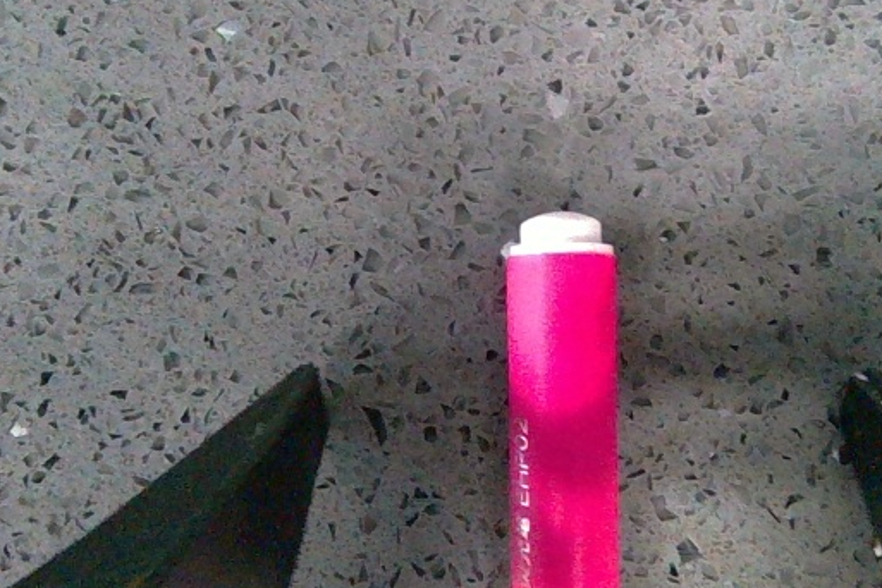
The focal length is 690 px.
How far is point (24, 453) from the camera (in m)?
0.10
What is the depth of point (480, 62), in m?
0.11
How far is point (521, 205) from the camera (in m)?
0.10
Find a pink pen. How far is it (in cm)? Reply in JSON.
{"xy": [561, 272], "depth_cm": 9.0}
